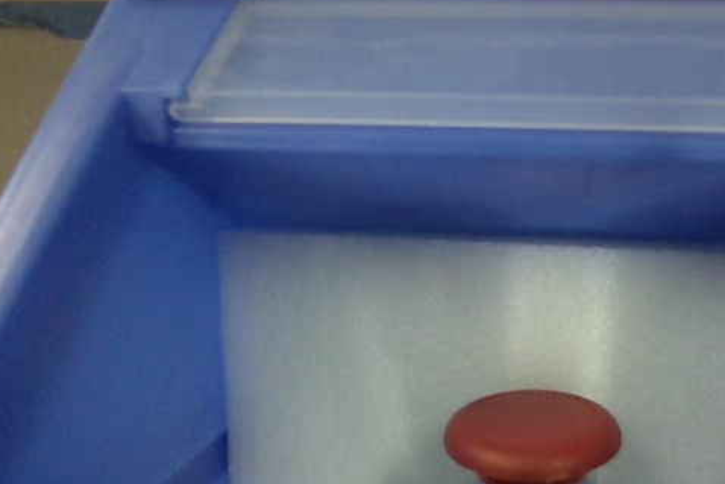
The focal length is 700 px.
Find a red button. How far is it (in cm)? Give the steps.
Position in the image: (533, 442)
Endpoints: (445, 441), (621, 441)
Size in pixels = 621 - 445 = 176 px
Physical size ≈ 3.9 cm
Distance = focal length * physical size / size in pixels = 700 * 3.9 / 176 = 15.5 cm
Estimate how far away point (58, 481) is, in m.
0.119
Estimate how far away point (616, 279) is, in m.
0.170
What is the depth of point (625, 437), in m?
0.178
